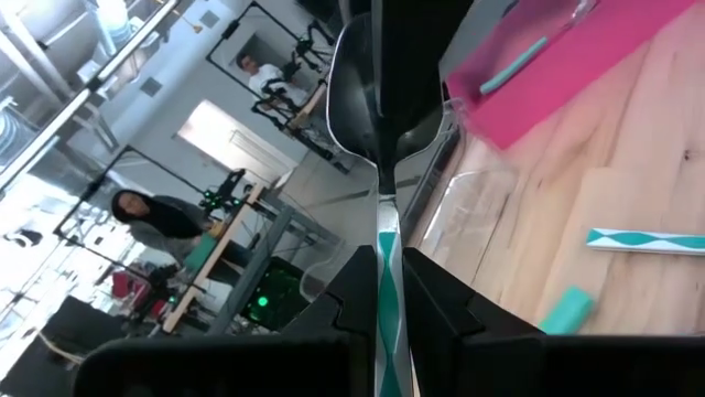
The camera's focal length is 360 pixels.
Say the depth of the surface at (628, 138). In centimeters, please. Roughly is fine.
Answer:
Roughly 30cm.
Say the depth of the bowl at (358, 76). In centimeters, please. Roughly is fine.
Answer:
Roughly 12cm.
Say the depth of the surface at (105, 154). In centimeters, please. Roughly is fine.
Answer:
Roughly 359cm.
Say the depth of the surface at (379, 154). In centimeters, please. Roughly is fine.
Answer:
Roughly 12cm.
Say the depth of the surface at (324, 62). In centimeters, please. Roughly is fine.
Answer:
Roughly 369cm.
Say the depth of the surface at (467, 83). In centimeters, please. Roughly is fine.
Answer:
Roughly 56cm.
